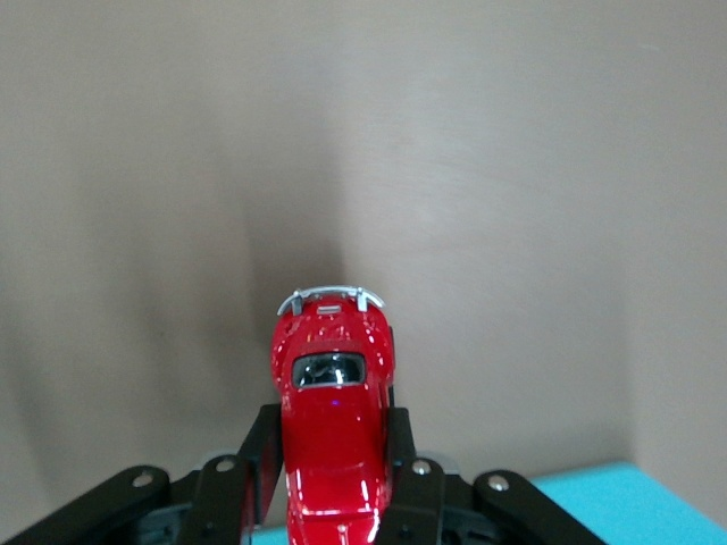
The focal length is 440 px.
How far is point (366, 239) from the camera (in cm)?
22.9
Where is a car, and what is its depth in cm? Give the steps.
Pixel: (332, 358)
Endpoints: (282, 415), (386, 415)
Size in pixels = 386 − 282 = 104 px
True size ≈ 3.6 cm
Depth = focal length × true size ÷ size in pixels = 440 × 3.6 ÷ 104 = 15.2 cm
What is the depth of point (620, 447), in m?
0.255
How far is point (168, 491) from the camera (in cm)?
11.2
